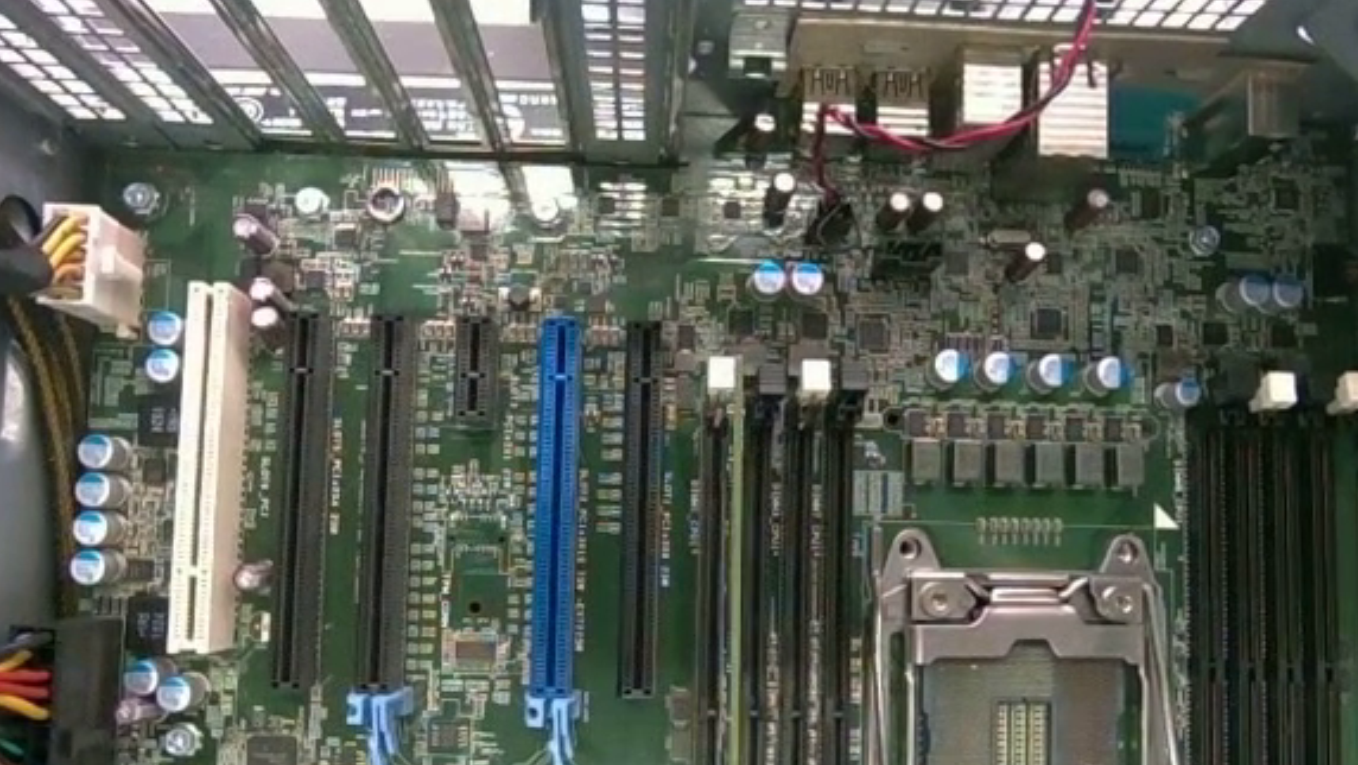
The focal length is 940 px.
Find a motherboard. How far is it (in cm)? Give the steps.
Position in the image: (903, 519)
Edge pixels: (86, 598), (1356, 593)
Size in pixels = √((1356 - 86)² + (598 - 593)²) = 1270 px
Actual size ≈ 31.9 cm
Distance from the camera = focal length × actual size / size in pixels = 940 × 31.9 / 1270 = 23.6 cm
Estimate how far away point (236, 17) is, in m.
0.177
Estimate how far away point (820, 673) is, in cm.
23.1
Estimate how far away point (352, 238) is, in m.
0.233
